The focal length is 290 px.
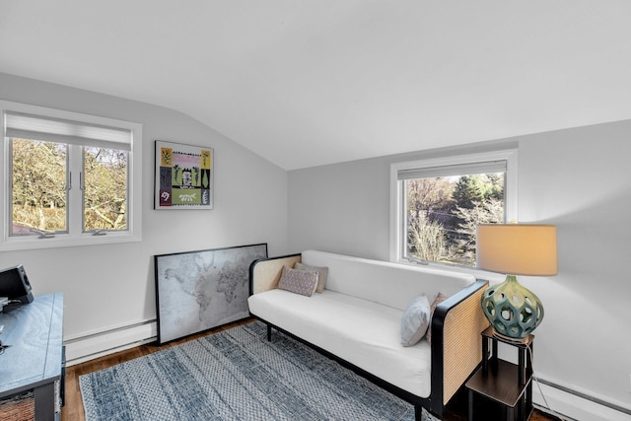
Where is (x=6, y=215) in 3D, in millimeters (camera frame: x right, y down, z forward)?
(-2377, 38, 2236)

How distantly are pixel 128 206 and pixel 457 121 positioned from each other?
119 inches

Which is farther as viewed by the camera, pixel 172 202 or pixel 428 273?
pixel 172 202

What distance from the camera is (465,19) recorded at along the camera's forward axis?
4.53 ft

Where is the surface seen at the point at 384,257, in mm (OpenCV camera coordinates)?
(699, 483, 2967)

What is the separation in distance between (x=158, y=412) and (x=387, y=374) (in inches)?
60.1

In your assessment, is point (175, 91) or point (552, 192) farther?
point (175, 91)

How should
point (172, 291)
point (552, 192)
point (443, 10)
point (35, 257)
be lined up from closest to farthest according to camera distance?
point (443, 10), point (552, 192), point (35, 257), point (172, 291)

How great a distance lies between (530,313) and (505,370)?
470 millimetres

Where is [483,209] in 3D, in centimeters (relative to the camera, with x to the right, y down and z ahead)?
(136, -1, 235)

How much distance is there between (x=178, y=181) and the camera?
307cm

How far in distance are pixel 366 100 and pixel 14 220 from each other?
9.62 ft

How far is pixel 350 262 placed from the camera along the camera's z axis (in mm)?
2941

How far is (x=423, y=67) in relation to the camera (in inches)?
68.2

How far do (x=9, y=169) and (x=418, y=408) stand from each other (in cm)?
342

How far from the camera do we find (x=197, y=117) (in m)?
3.19

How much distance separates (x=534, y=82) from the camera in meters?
1.62

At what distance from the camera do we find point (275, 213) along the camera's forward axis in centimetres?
395

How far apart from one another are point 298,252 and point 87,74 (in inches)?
110

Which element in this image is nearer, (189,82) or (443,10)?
(443,10)

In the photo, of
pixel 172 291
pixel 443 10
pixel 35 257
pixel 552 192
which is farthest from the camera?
pixel 172 291

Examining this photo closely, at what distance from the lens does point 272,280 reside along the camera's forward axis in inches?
123

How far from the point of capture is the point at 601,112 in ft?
5.55
